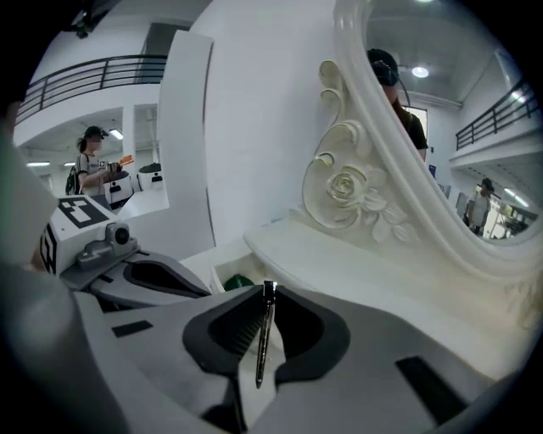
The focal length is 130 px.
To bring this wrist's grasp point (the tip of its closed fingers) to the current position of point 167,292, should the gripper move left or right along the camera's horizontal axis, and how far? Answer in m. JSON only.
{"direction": "left", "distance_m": 0.079}

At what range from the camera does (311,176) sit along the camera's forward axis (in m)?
0.23

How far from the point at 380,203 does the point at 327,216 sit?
95 millimetres

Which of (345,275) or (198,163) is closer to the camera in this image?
(345,275)

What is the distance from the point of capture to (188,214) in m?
0.73

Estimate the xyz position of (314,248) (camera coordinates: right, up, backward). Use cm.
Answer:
(7.0, -4.5, -20.0)

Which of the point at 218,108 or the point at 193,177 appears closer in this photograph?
the point at 218,108

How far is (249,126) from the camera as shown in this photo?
14.41 inches

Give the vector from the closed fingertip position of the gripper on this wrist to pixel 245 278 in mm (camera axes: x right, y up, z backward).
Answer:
(-39, -49, -110)

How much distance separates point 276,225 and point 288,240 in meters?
0.06

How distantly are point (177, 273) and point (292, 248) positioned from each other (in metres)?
0.16

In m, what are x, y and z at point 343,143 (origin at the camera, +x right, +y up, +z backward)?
(0.116, 0.126, -0.173)

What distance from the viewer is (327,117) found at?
0.21 m

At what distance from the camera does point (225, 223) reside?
2.297 ft

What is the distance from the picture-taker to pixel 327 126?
18.1cm

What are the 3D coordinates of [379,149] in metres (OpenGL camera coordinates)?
(0.152, 0.101, -0.134)

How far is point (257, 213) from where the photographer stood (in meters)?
0.45

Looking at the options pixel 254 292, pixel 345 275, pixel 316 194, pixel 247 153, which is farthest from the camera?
pixel 247 153

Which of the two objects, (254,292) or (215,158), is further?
(215,158)

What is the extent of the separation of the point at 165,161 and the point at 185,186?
17.9 cm

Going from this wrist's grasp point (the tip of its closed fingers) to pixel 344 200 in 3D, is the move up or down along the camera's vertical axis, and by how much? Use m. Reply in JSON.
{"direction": "up", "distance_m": 0.086}

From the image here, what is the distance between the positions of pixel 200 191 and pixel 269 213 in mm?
579

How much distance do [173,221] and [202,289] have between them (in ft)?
2.60

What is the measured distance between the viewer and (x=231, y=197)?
0.57 metres

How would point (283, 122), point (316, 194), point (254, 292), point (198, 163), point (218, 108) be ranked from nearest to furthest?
point (254, 292), point (316, 194), point (283, 122), point (218, 108), point (198, 163)

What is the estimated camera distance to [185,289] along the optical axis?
0.10 meters

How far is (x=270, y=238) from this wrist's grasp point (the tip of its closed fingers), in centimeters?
11.6
